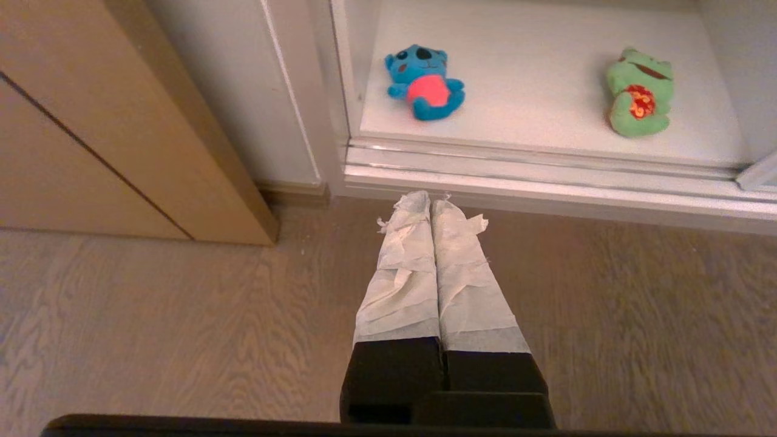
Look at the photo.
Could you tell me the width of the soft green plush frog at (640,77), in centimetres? 11 cm
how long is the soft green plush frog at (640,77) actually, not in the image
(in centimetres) 17 cm
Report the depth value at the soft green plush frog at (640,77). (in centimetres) 76 cm
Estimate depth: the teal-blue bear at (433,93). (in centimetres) 76 cm
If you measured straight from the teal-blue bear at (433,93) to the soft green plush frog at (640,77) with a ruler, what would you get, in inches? 16 in
